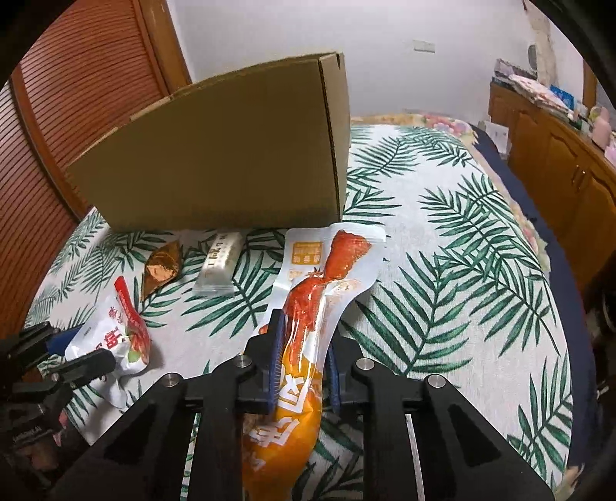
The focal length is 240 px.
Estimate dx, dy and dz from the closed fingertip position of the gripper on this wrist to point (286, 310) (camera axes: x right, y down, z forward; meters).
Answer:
(-0.009, -0.009, -0.010)

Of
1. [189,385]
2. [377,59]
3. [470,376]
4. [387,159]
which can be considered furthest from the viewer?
[377,59]

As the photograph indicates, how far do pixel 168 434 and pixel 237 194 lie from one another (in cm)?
15.9

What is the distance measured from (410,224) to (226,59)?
2136 mm

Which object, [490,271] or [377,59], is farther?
[377,59]

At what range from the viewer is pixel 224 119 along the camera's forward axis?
121 mm

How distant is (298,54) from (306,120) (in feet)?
6.230

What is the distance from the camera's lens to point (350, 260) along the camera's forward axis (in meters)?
0.126

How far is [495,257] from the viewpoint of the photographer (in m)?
0.137

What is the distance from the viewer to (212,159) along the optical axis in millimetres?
147

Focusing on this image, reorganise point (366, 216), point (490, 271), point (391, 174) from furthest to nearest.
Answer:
point (391, 174), point (366, 216), point (490, 271)

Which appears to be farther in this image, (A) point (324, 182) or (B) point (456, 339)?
(A) point (324, 182)

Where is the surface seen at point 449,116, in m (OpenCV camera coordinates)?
(1.230, -1.160, 1.440)

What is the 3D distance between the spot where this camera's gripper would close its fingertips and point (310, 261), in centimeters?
3.6

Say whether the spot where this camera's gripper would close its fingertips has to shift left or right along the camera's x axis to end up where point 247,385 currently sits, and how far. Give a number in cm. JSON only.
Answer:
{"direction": "left", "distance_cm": 1.9}

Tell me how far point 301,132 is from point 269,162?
31mm

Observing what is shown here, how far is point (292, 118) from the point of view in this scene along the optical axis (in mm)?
117

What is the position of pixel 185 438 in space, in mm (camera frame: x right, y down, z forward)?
(-36, 57, 51)

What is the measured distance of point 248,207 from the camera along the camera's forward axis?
180mm

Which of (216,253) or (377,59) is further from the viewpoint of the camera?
(377,59)

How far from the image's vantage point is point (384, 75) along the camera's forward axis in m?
1.346

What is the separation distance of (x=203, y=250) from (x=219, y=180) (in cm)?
6.7

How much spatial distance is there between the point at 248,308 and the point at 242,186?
0.281 ft

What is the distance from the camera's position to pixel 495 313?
11.1 cm

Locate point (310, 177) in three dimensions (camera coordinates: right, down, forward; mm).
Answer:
(6, -51, 148)

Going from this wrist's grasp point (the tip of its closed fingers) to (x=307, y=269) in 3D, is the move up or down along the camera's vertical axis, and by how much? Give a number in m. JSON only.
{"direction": "up", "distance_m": 0.028}

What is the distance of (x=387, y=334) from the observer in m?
0.123
